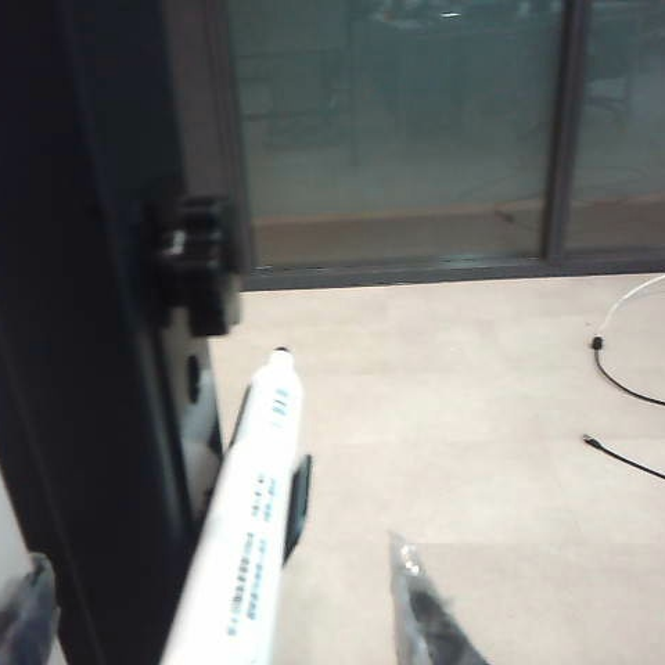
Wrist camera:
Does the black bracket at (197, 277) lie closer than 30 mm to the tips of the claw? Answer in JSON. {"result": false}
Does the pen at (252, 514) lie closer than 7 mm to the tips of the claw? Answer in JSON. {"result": false}
